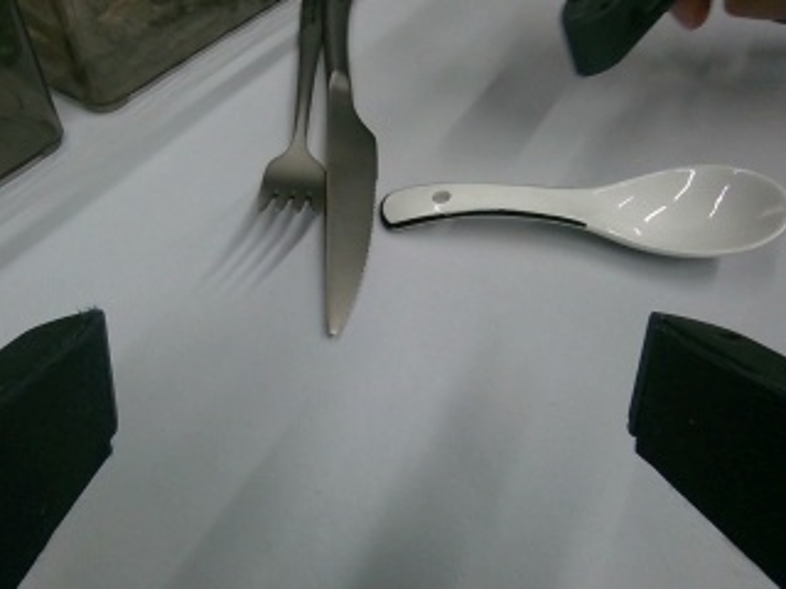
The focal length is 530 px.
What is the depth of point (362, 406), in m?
0.146
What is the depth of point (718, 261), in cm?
18.7
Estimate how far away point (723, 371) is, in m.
0.063
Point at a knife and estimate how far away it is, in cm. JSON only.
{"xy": [350, 185], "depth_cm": 19.4}
